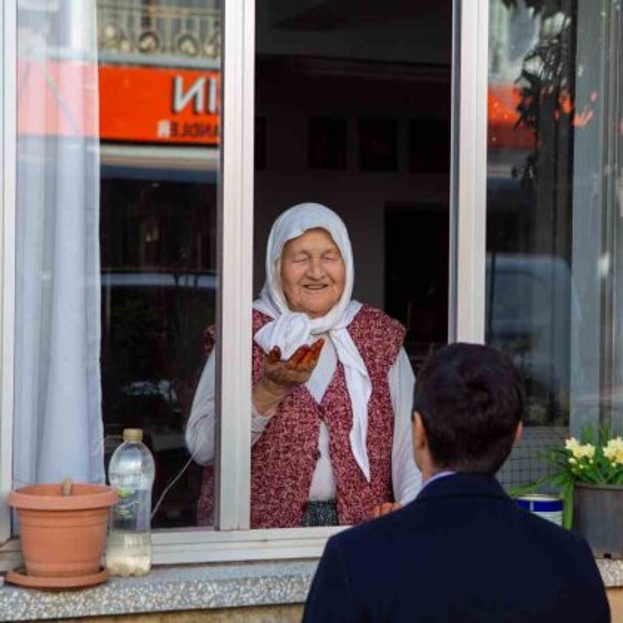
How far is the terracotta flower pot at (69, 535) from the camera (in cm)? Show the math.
Edge pixels: (9, 500), (118, 500)
True span ~ 24.5 cm
Span in the image = 118 - 9 = 109 px
Focal length ~ 1500 px
Depth = focal length * true span / span in the image = 1500 * 24.5 / 109 = 337.2 cm
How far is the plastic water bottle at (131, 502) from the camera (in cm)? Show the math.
Edge pixels: (133, 428), (129, 576)
True span ~ 35.9 cm
Span in the image = sqrt((133 - 129)**2 + (576 - 428)**2) = 148 px
Depth = focal length * true span / span in the image = 1500 * 35.9 / 148 = 363.9 cm
